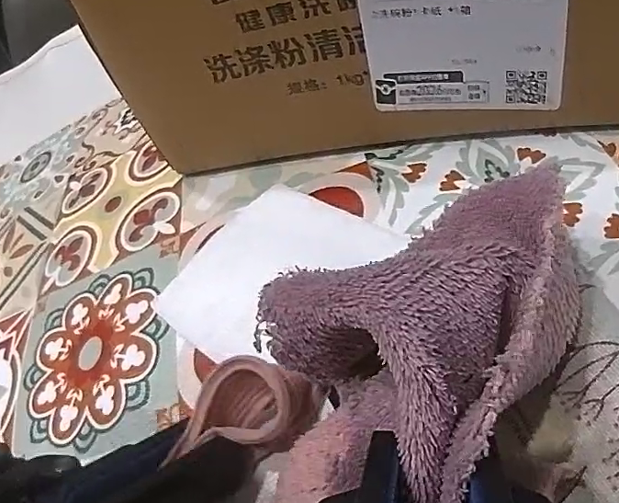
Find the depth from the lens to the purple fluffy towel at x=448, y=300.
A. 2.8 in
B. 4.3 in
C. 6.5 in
B. 4.3 in
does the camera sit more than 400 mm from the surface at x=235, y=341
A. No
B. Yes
A. No
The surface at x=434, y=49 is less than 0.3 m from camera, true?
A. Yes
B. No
A. Yes
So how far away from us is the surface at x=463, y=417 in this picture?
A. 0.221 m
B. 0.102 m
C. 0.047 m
B. 0.102 m
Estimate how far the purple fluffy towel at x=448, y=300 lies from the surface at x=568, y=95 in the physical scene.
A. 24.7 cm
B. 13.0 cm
B. 13.0 cm
